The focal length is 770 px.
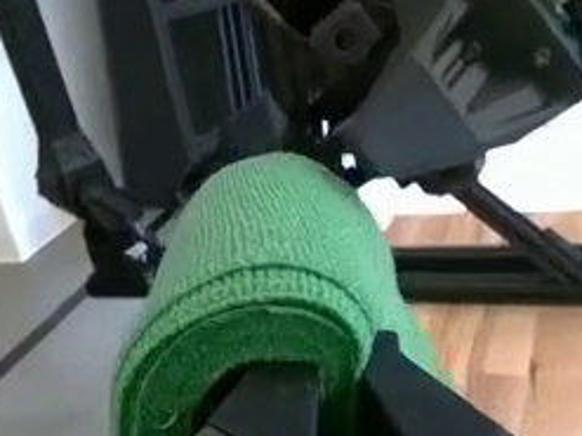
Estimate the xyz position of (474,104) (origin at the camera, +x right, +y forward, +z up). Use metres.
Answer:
(0.048, 0.202, 0.030)

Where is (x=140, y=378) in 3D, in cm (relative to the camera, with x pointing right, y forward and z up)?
(-1.9, 9.2, -2.0)

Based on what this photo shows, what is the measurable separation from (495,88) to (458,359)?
425 millimetres

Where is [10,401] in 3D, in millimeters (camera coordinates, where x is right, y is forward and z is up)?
(-782, 2078, -512)

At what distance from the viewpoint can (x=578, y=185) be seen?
32.20 inches

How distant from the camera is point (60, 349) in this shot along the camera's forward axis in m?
2.285

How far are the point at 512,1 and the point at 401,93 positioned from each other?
0.043 metres

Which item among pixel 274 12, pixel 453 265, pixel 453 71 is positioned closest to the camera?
pixel 453 71

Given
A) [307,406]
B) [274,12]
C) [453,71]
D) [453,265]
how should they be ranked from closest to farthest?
[307,406] → [453,71] → [274,12] → [453,265]

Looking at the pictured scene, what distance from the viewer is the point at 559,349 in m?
0.586

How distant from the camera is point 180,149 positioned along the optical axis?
9.501ft

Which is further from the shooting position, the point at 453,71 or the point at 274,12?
the point at 274,12

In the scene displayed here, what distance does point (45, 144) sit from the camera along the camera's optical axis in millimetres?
744

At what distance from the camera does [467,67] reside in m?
0.210

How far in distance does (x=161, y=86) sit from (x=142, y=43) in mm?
167

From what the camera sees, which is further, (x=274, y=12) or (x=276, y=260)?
(x=274, y=12)

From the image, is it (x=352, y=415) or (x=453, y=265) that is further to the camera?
(x=453, y=265)

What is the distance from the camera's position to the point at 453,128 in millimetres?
196

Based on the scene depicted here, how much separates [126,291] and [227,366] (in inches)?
29.37

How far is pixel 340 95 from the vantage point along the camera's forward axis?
0.808ft

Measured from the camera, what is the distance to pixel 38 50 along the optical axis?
0.718 metres

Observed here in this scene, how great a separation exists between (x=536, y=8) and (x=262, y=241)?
0.136 metres

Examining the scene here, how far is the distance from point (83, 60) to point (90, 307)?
1.062 meters
